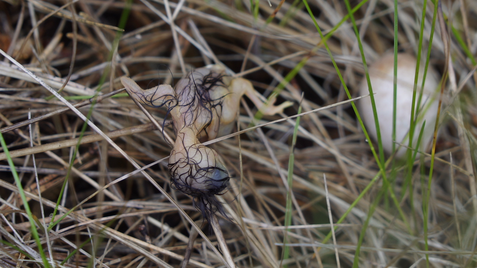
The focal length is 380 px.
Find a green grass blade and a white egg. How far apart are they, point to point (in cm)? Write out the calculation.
Green grass blade: pixel (290, 187), depth ≈ 7.1 cm
White egg: pixel (402, 102), depth ≈ 8.4 cm
Difference across the image ≈ 3.1 cm
Depth difference = 8.4 − 7.1 = 1.3 cm
Total distance = √(difference across the image² + depth difference²) = √(3.1² + 1.3²) = 3.4 cm
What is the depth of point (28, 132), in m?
0.07
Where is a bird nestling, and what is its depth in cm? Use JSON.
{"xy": [199, 124], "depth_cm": 6.5}
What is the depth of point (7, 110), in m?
0.07
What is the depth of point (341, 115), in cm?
9.5
